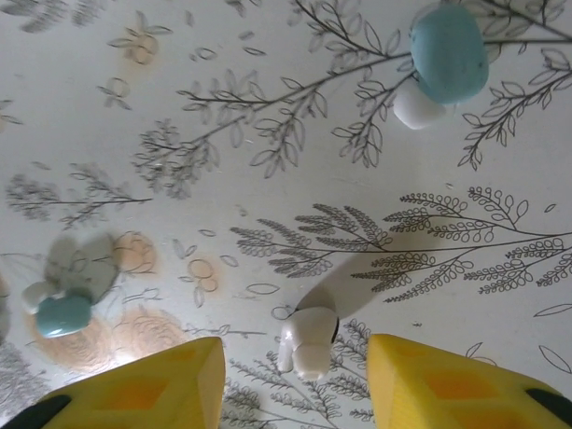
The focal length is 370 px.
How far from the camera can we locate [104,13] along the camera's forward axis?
104mm

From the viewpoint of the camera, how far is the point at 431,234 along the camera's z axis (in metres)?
0.107

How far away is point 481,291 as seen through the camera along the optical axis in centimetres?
11.0

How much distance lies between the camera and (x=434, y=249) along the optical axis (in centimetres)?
10.8

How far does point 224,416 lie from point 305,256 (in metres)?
0.087

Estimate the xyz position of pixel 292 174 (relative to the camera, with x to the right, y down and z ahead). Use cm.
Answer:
(0.2, -1.2, 11.0)

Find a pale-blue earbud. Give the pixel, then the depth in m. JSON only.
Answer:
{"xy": [64, 313], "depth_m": 0.137}

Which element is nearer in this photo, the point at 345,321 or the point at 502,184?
the point at 502,184

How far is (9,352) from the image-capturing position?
17.0cm

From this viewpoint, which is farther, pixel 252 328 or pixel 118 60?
pixel 252 328

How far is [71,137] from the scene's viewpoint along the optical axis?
4.79 inches

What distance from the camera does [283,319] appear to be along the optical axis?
0.425 ft

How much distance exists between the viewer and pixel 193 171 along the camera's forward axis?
0.116m

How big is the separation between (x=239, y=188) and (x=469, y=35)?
0.239ft

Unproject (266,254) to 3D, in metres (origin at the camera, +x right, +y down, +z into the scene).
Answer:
(-0.006, 0.013, 0.121)

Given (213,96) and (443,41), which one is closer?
(443,41)

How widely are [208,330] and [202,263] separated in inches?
1.14

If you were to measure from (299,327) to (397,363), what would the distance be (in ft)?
0.158

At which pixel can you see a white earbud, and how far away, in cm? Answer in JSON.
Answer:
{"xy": [308, 341], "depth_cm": 11.3}
